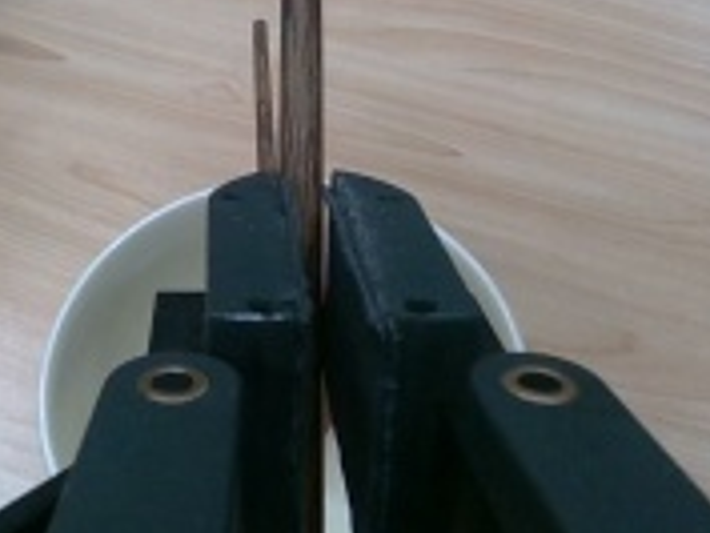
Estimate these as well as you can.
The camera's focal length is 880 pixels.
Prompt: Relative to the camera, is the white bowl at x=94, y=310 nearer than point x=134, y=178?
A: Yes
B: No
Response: A

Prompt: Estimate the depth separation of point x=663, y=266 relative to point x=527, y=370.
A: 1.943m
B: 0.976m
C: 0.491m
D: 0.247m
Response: D

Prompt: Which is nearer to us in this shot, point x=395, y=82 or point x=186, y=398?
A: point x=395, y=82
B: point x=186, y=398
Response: B

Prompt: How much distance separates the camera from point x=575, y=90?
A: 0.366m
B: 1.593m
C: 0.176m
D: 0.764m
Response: A

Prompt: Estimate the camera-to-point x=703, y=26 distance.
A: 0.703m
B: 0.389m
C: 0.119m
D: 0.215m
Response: B

